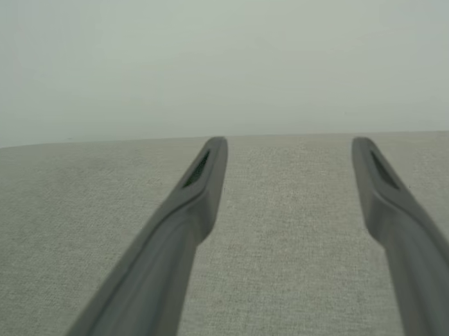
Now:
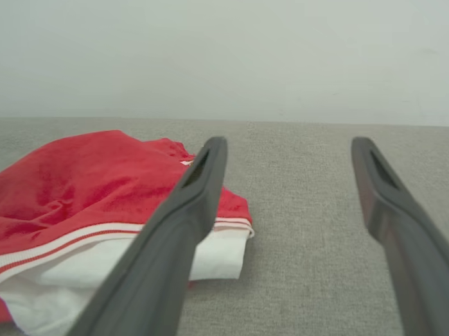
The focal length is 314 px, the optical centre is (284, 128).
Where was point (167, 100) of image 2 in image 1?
[224, 121]
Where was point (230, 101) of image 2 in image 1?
[281, 119]
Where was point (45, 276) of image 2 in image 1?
hidden
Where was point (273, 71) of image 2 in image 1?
[320, 88]
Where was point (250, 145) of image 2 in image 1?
[308, 157]
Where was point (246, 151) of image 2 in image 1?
[306, 161]
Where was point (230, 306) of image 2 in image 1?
[312, 296]
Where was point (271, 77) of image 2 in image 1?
[319, 94]
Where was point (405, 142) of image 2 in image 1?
out of view
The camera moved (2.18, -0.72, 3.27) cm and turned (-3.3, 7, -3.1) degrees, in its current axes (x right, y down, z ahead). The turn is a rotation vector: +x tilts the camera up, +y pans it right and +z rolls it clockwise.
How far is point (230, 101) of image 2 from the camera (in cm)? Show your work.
Same point in image 1: (281, 119)
Lens distortion: small
Corrected for the turn = (281, 119) rotated by (3.3, -7, 3.1) degrees = (243, 99)
Disparity in x = 243 - 230 = 13 px
Pixels from centre = 243 - 284 = -41 px
Depth = (focal length * move right - pixels from centre * move ahead) / disparity = (314 * 2.18 - (-41) * 3.27) / 13 = (684.52 - (-134.07)) / 13 = 818.59 / 13 = 63.0 cm
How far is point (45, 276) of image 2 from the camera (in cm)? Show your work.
Same point in image 1: hidden, so can't triangulate
Estimated depth ~ 17.2 cm
